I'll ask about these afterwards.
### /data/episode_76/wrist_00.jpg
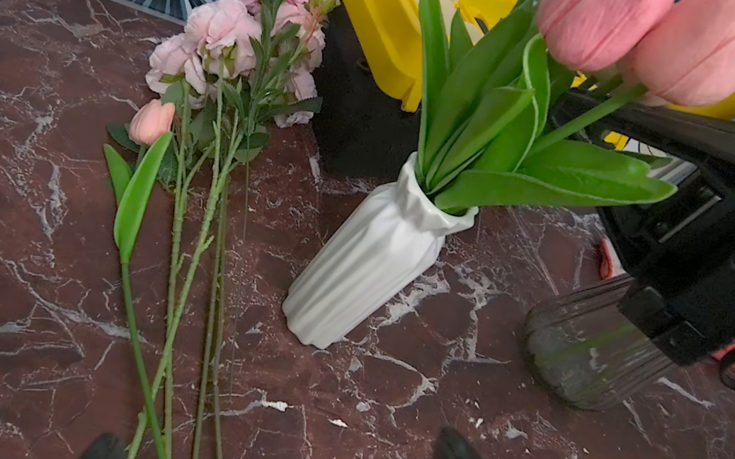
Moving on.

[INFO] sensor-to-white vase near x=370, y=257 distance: 32.3 cm.
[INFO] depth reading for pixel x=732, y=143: 21.5 cm.
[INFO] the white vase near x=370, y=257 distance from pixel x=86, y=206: 23.8 cm.
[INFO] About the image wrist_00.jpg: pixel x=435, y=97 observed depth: 27.9 cm.
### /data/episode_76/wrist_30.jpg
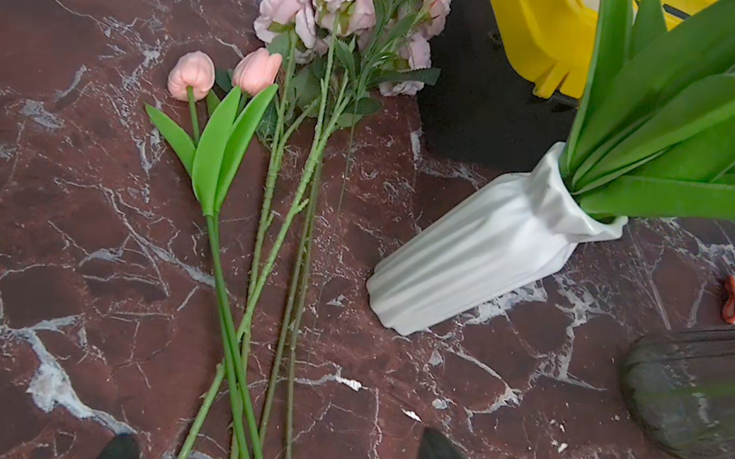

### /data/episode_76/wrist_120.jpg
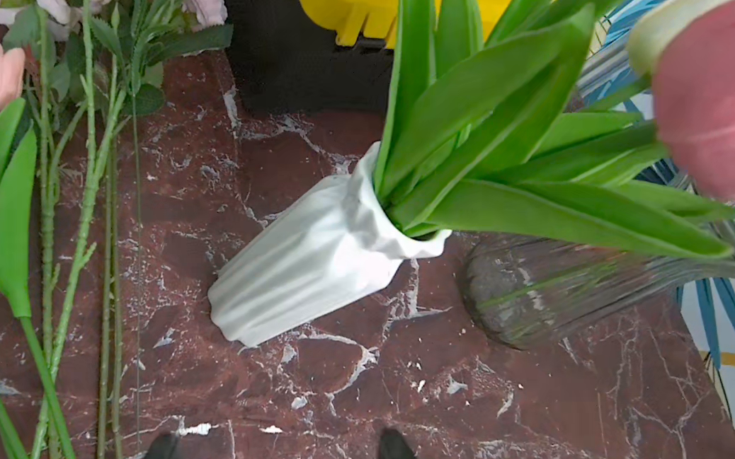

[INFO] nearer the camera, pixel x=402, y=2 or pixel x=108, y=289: Pixel x=402, y=2.
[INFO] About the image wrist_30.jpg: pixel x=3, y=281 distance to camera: 26.3 cm.
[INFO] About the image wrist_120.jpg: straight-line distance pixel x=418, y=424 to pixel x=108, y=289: 26.3 cm.
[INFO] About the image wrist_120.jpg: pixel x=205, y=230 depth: 35.1 cm.
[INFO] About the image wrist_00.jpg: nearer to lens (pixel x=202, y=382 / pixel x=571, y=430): Pixel x=202, y=382.
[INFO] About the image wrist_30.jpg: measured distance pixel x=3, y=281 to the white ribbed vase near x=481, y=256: 29.5 cm.
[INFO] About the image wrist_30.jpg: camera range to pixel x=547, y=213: 28.0 cm.
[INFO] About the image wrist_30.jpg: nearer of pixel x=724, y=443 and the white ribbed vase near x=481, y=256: The white ribbed vase near x=481, y=256.
